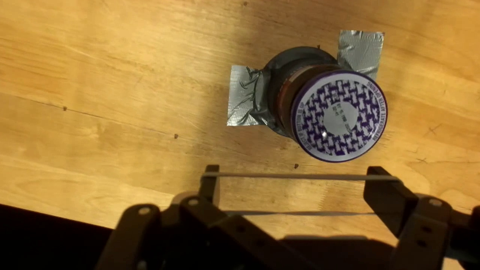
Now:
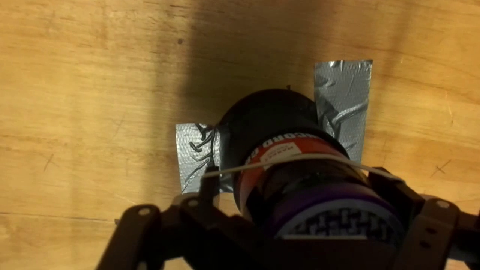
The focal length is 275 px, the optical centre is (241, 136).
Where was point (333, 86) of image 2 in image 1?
[352, 50]
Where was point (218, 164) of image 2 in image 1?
[258, 101]
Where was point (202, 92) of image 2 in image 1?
[255, 43]
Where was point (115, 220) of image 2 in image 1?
[175, 135]
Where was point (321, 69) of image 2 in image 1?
[344, 36]
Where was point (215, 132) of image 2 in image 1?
[260, 74]
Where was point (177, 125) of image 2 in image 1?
[232, 66]
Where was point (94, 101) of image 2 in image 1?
[178, 40]
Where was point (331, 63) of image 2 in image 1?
[353, 32]
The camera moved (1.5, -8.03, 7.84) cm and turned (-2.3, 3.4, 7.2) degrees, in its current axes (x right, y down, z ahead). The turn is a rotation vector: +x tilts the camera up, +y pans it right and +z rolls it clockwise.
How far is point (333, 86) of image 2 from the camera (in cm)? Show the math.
Same point in image 1: (352, 50)
Lens distortion: small
With the camera's turn undone = (352, 50) rotated by (2.3, -3.4, -7.2) degrees = (323, 27)
Disparity in y = 27 - 86 = -59 px
Pixels from centre = 27 - 136 = -109 px
Depth = (focal length * move down - pixels from centre * move ahead) / disparity = (275 * (-8.03) - (-109) * 7.84) / (-59) = (-2208.25 - (-854.56)) / (-59) = -1353.69 / (-59) = 22.9 cm
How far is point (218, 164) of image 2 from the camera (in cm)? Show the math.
Same point in image 1: (258, 101)
Lens distortion: small
With the camera's turn undone = (258, 101) rotated by (2.3, -3.4, -7.2) degrees = (237, 89)
Disparity in y = 89 - 164 = -75 px
Pixels from centre = 89 - 136 = -47 px
Depth = (focal length * move down - pixels from centre * move ahead) / disparity = (275 * (-8.03) - (-47) * 7.84) / (-75) = (-2208.25 - (-368.48)) / (-75) = -1839.77 / (-75) = 24.5 cm
